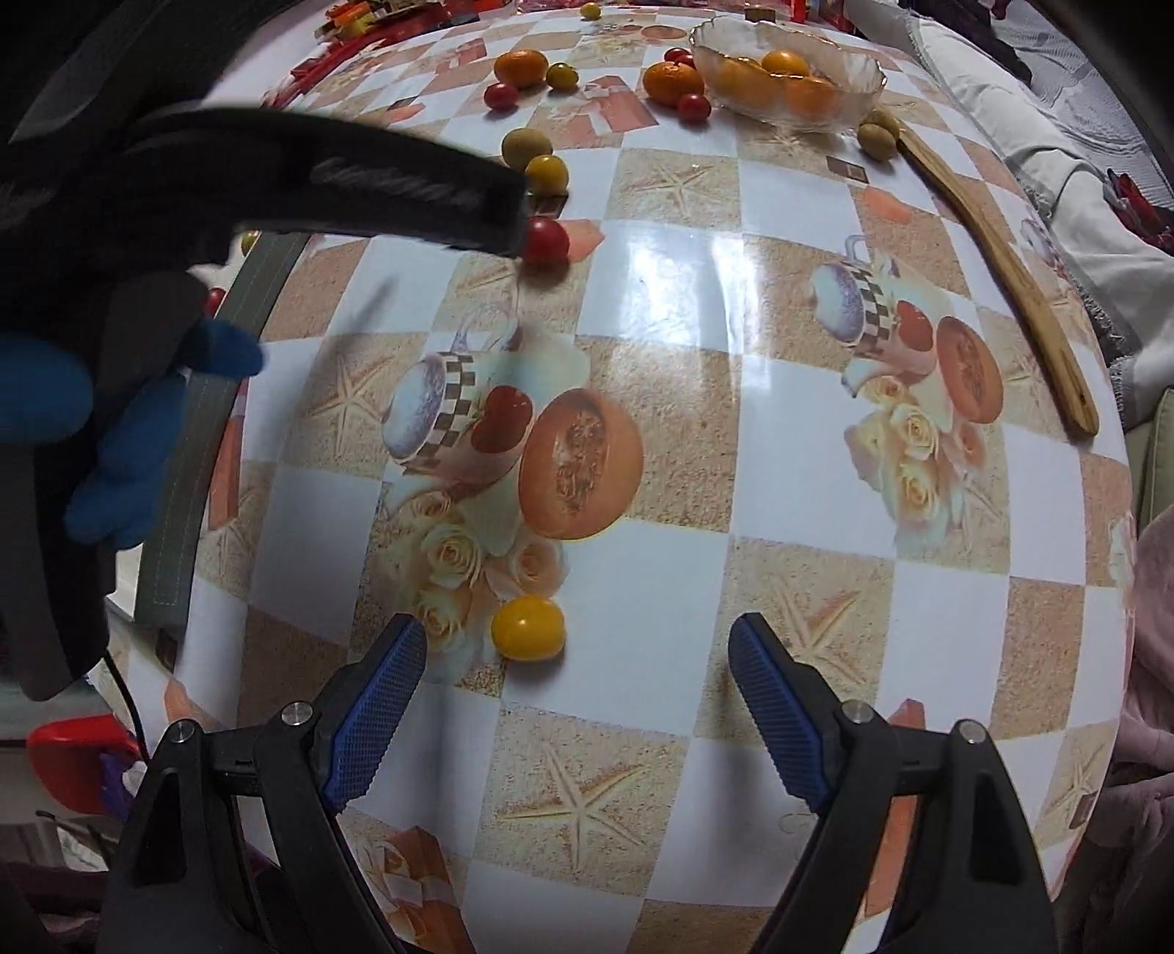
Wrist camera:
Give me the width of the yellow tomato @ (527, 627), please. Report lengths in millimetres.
22 millimetres

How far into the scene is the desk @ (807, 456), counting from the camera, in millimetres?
140 millimetres

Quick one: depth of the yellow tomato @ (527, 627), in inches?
4.9 inches

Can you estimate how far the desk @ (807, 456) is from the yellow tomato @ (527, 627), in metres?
0.108 metres

